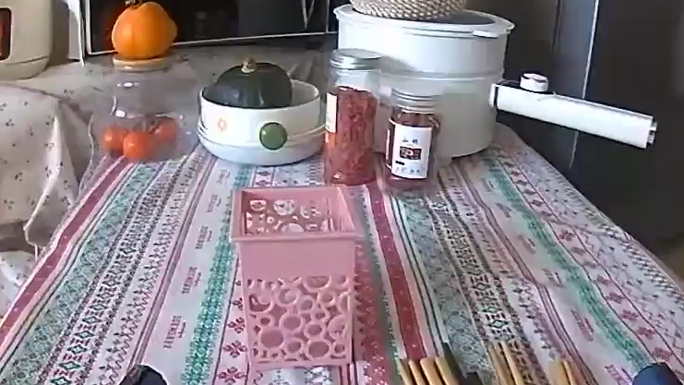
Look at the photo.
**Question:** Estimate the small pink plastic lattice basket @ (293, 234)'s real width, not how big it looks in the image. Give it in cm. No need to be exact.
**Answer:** approximately 7 centimetres

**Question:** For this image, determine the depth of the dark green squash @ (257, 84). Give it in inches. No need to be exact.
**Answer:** approximately 26 inches

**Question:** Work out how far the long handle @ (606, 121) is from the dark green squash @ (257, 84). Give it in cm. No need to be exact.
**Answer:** approximately 43 centimetres

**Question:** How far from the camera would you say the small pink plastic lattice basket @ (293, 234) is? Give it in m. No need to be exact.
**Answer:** approximately 0.32 metres

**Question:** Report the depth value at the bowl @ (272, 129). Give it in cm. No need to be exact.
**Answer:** approximately 61 centimetres

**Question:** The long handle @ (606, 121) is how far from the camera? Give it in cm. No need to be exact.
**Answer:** approximately 65 centimetres

